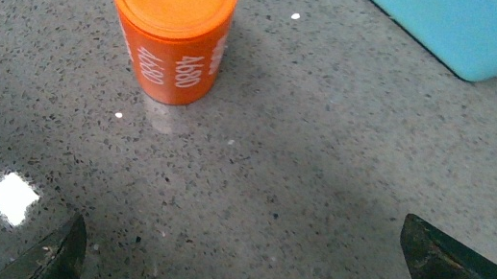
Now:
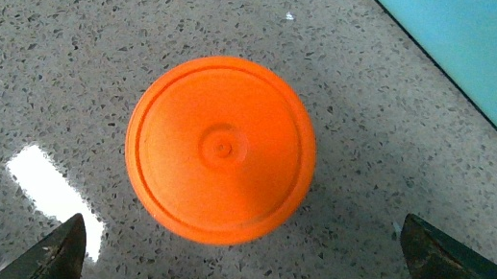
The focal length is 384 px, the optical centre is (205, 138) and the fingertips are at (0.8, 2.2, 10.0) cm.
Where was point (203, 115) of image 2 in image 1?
out of view
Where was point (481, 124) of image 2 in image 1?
[386, 21]
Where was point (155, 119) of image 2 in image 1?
out of view
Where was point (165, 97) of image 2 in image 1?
out of view
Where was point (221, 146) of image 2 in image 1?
out of view
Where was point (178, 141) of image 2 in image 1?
out of view
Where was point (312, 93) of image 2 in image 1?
[253, 6]
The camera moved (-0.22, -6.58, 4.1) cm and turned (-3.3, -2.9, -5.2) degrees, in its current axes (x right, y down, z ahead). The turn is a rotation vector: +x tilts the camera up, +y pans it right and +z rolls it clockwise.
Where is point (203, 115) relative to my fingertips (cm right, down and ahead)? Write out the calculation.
Same point in image 1: out of view, so can't triangulate
Depth by eye ~ 9.1 cm
Right of the camera = (x - centre x) * depth / focal length = (203 - 205) * 9.1 / 384 = 0.0 cm
Down from the camera = (y - centre y) * depth / focal length = (115 - 138) * 9.1 / 384 = -0.5 cm
Offset = (right, down, depth) - fingertips = (0.0, -0.5, 9.1) - (0.8, 2.2, 10.0) = (-0.8, -2.7, -0.9) cm
Would the fingertips close on that exact spot? no
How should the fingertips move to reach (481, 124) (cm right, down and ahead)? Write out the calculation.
Same point in image 1: (386, 21)
Lens distortion: small
With the camera's turn undone = (386, 21) rotated by (3.3, 2.9, 5.2) degrees = (425, 12)
Parallax in y = 12 - 124 = -112 px
Pixels from centre = 12 - 138 = -126 px
Depth = (focal length * move down - pixels from centre * move ahead) / parallax = (384 * (-6.58) - (-126) * 4.1) / (-112) = (-2526.72 - (-516.6)) / (-112) = -2010.12 / (-112) = 17.9 cm
Right of the camera = (x - centre x) * depth / focal length = (481 - 205) * 17.9 / 384 = 12.9 cm
Down from the camera = (y - centre y) * depth / focal length = (124 - 138) * 17.9 / 384 = -0.7 cm
Offset = (right, down, depth) - fingertips = (12.9, -0.7, 17.9) - (0.8, 2.2, 10.0) = (12.1, -2.9, 7.9) cm
Would the fingertips close on that exact spot? no
